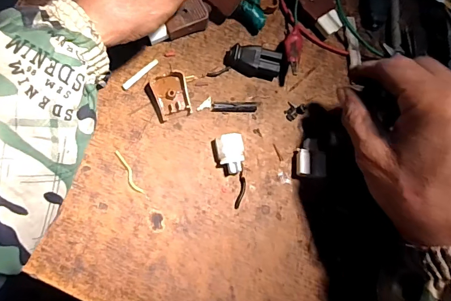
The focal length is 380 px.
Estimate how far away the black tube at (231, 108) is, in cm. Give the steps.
Endpoints: (211, 107), (257, 107)
Real size ≈ 4.1 cm
Size in the image = 257 - 211 = 46 px
Depth = focal length × real size / size in the image = 380 × 4.1 / 46 = 33.9 cm
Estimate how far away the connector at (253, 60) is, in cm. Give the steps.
Endpoints: (224, 55), (282, 68)
Real size ≈ 5.4 cm
Size in the image = √((282 - 224)² + (68 - 55)²) = 59 px
Depth = focal length × real size / size in the image = 380 × 5.4 / 59 = 34.8 cm
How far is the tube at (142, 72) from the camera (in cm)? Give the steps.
Endpoints: (122, 89), (157, 59)
Real size ≈ 4.2 cm
Size in the image = √((157 - 122)² + (89 - 59)²) = 46 px
Depth = focal length × real size / size in the image = 380 × 4.2 / 46 = 34.7 cm
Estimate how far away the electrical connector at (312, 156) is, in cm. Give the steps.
Endpoints: (310, 138), (310, 178)
Real size ≈ 3.4 cm
Size in the image = 178 - 138 = 40 px
Depth = focal length × real size / size in the image = 380 × 3.4 / 40 = 32.3 cm
